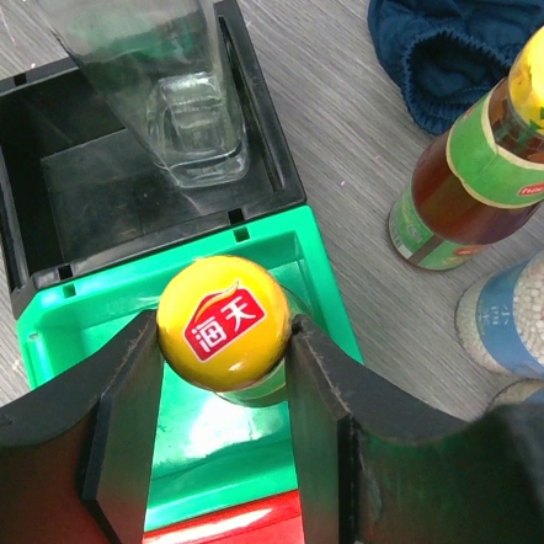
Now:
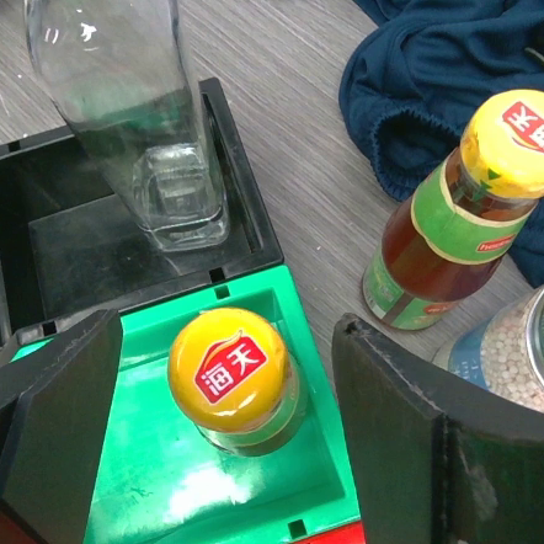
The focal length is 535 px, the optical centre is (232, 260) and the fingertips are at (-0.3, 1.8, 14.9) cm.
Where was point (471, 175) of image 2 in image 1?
[520, 113]
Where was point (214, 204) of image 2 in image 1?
[233, 139]
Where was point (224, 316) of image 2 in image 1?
[221, 265]
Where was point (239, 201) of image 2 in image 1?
[259, 134]
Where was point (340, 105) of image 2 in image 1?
[369, 25]
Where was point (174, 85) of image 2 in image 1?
[186, 9]
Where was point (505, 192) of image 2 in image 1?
out of view
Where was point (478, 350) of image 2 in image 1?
[510, 295]
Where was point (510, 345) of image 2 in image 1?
out of view
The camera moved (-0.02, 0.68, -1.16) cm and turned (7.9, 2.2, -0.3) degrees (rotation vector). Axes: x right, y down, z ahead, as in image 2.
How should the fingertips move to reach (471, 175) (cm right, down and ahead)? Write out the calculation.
Same point in image 1: (520, 113)
Lens distortion: small
Without the rotation = (520, 113) rotated by (-7.9, -2.2, 0.3) degrees = (487, 193)
Shift in y = 193 - 175 = 18 px
Pixels from centre = 193 - 260 = -67 px
Depth = (focal length · move down - pixels from centre · move ahead) / shift = (535 · 0.68 - (-67) · (-1.16)) / 18 = (363.8 - 77.72) / 18 = 286.08 / 18 = 15.9 cm
Right of the camera = (x - centre x) · depth / focal length = (471 - 232) · 15.9 / 535 = 7.1 cm
Down from the camera = (y - centre y) · depth / focal length = (175 - 260) · 15.9 / 535 = -2.5 cm
From the fingertips = (right, down, depth) - fingertips = (7.1, -2.5, 15.9) - (-0.3, 1.8, 14.9) = (7.4, -4.3, 1.0) cm
Between the fingers? no
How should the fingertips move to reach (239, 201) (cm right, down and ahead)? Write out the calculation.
Same point in image 1: (259, 134)
Lens distortion: small
Without the rotation = (259, 134) rotated by (-7.9, -2.2, 0.3) degrees = (238, 210)
Shift in y = 210 - 201 = 9 px, too small to triangulate
Depth by eye ≈ 29.7 cm
Right of the camera = (x - centre x) · depth / focal length = (239 - 232) · 29.7 / 535 = 0.4 cm
Down from the camera = (y - centre y) · depth / focal length = (201 - 260) · 29.7 / 535 = -3.3 cm
From the fingertips = (right, down, depth) - fingertips = (0.4, -3.3, 29.7) - (-0.3, 1.8, 14.9) = (0.7, -5.1, 14.8) cm
Between the fingers? no
